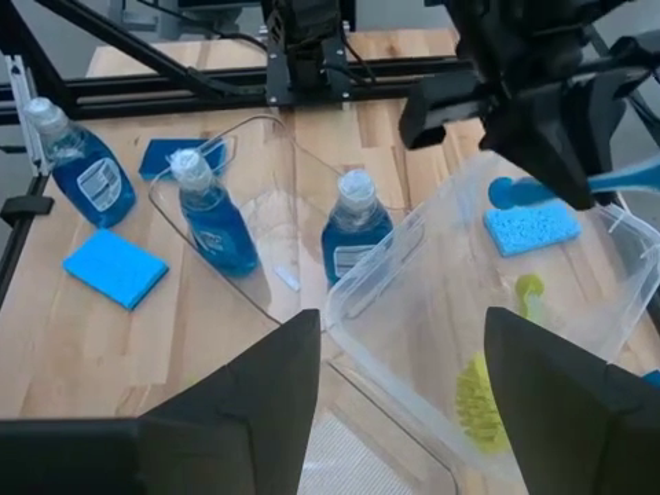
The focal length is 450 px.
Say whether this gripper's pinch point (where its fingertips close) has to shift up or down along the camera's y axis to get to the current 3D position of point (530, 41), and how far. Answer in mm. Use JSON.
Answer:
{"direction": "up", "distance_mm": 141}

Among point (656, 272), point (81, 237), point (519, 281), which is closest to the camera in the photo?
point (656, 272)

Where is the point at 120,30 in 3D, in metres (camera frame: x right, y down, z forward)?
(-0.265, -0.276, 0.589)

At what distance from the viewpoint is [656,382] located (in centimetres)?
41.9

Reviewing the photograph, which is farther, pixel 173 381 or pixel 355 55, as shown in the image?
pixel 355 55

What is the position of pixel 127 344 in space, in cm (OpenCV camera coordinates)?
(-21.5, 10.3, 49.1)

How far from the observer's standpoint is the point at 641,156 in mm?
1702

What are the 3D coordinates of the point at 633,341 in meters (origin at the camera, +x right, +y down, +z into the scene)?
(0.327, 0.101, 0.453)

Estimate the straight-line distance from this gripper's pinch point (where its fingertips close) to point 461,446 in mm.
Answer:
213

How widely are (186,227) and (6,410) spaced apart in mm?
257

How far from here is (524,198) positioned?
11.90 inches

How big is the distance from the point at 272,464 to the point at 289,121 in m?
0.642

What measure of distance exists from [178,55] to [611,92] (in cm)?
70.1

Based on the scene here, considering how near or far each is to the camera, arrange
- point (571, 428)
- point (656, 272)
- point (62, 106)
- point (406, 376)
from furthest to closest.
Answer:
point (62, 106)
point (406, 376)
point (656, 272)
point (571, 428)

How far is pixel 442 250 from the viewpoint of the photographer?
532mm

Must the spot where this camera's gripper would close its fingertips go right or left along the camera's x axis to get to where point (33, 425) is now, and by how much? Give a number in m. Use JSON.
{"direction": "left", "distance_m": 0.042}

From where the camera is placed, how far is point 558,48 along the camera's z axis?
0.255m

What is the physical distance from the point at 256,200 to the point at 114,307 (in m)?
0.207

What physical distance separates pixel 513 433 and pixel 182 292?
48.0 centimetres

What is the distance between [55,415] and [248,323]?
0.659 feet

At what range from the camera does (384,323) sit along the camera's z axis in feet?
1.588

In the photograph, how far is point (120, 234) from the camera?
0.572 metres

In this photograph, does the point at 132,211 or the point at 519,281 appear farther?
the point at 132,211

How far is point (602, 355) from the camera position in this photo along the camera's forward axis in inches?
11.97

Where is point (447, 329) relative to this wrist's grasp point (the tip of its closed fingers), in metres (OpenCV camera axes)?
(0.109, 0.069, 0.369)

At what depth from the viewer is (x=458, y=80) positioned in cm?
24.2

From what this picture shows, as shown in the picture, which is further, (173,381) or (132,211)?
(132,211)
